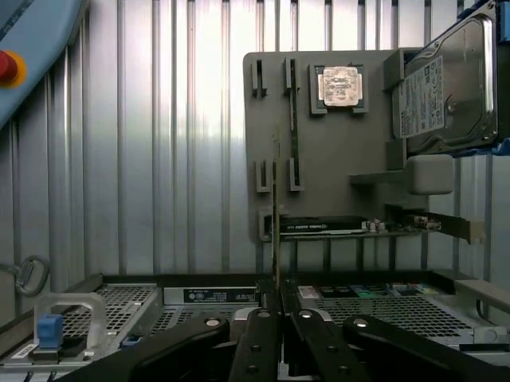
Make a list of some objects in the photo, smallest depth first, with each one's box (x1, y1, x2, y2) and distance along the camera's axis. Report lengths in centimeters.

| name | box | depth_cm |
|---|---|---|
| gray plastic holder | [33, 293, 107, 356] | 21.7 |
| silver hard drive | [393, 8, 497, 154] | 26.3 |
| gray plastic holder | [243, 51, 394, 242] | 35.8 |

